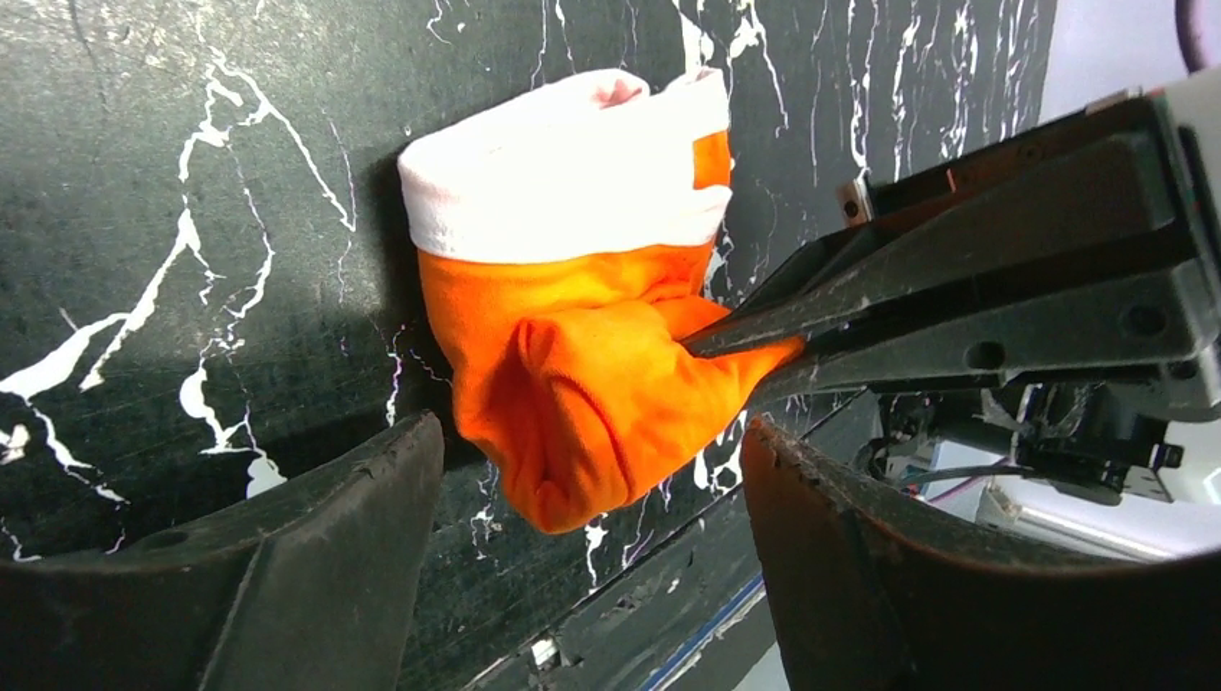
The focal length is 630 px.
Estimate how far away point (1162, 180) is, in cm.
13.8
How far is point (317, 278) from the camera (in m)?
0.137
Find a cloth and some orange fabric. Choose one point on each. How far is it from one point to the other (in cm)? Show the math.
Cloth: at (566, 193), depth ≈ 15.2 cm
Orange fabric: at (591, 406), depth ≈ 14.4 cm
Gap across the image ≈ 5.2 cm
Depth gap = 15.2 − 14.4 = 0.8 cm
Total distance = √(gap across the image² + depth gap²) = √(5.2² + 0.8²) = 5.3 cm
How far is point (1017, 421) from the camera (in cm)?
42.2
